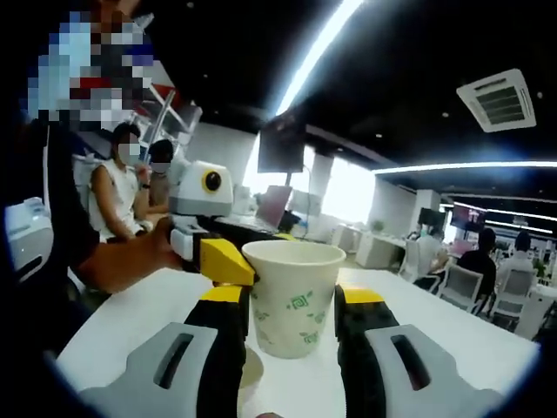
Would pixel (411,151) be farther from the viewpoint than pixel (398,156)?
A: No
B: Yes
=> A
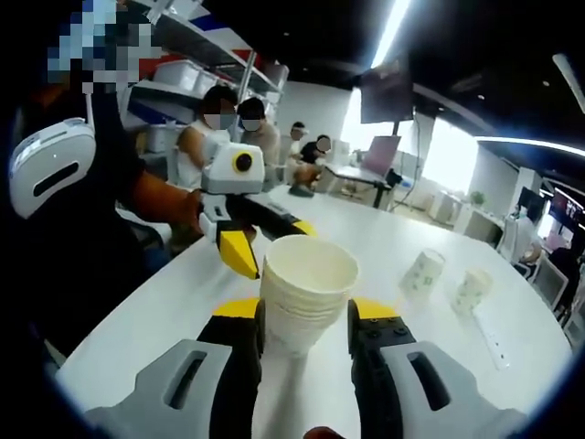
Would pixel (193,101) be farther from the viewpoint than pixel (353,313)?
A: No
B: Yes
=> B
